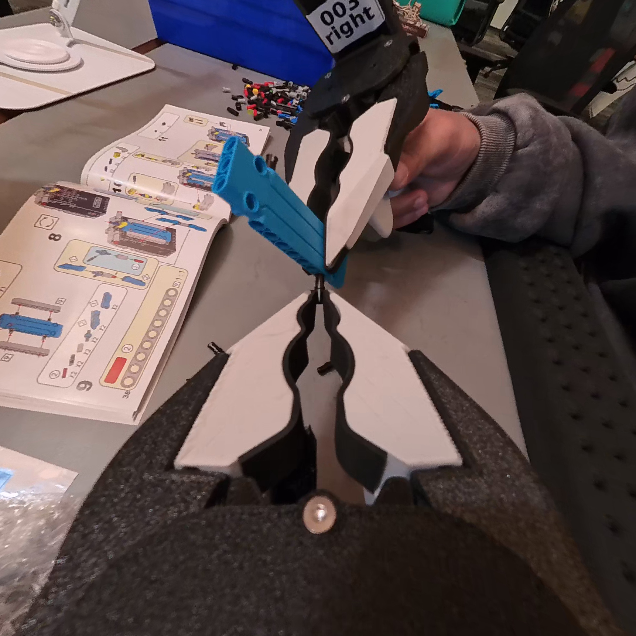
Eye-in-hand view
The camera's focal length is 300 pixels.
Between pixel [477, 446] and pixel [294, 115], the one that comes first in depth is pixel [477, 446].
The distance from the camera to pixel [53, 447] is 15.4 cm.
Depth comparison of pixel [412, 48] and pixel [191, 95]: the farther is pixel [191, 95].
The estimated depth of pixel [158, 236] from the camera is 22.5 cm.
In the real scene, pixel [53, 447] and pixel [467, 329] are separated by 29.2 cm, point to point.
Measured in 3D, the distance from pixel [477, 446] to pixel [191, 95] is 50.9 cm.
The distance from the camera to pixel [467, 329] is 25.8 cm.
